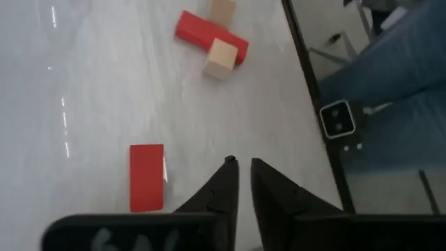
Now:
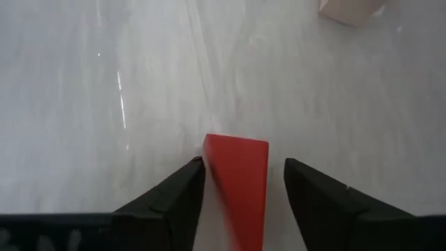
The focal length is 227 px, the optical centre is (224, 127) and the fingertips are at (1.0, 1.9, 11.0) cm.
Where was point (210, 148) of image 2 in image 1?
[133, 154]
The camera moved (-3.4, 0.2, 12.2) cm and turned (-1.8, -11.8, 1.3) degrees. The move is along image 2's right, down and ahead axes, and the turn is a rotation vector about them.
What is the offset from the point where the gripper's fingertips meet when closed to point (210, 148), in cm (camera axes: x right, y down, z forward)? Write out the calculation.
Match in image 1: (133, 154)
Lens distortion: small
Corrected for the turn = (133, 154) rotated by (1.8, 11.8, -1.3) degrees = (184, 147)
Shift in x = 184 - 210 = -26 px
Pixels from centre = 184 - 224 = -40 px
Depth = (focal length * move right - pixels from centre * move ahead) / shift = (227 * (-3.4) - (-40) * 12.2) / (-26) = (-771.8 - (-488)) / (-26) = -283.8 / (-26) = 10.9 cm
Right of the camera = (x - centre x) * depth / focal length = (210 - 224) * 10.9 / 227 = -0.7 cm
Down from the camera = (y - centre y) * depth / focal length = (148 - 127) * 10.9 / 227 = 1.0 cm
Offset = (right, down, depth) - fingertips = (-0.7, 1.0, 10.9) - (1.0, 1.9, 11.0) = (-1.7, -0.9, -0.1) cm
Between the fingers? yes
